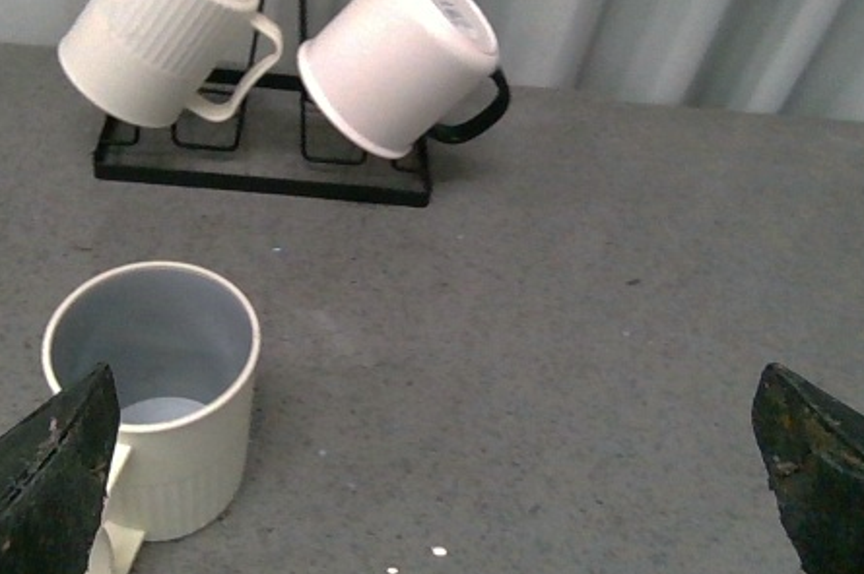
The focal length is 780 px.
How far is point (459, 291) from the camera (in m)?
0.474
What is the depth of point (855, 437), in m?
0.082
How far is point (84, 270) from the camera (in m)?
0.444
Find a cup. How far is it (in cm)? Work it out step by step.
Position in the image: (173, 328)
Edges: (135, 265), (187, 533)
Apparent span = sqrt((187 - 135)^2 + (533 - 265)^2) = 273 px
Actual span ≈ 11.7 cm
Distance = focal length * actual span / apparent span = 780 * 11.7 / 273 = 33.4 cm
